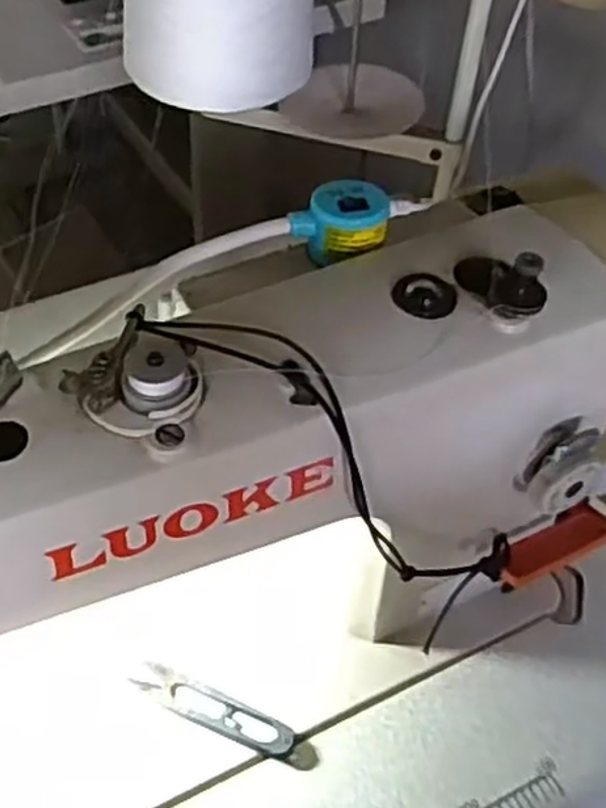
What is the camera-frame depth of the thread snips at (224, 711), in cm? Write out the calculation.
Edges: (137, 673), (296, 749)
Physical span across the view ≈ 9.8 cm
Span in pixels = √((296 - 137)² + (749 - 673)²) = 176 px
Focal length ≈ 900 px
Distance from the camera = focal length × physical span / span in pixels = 900 × 9.8 / 176 = 50.1 cm
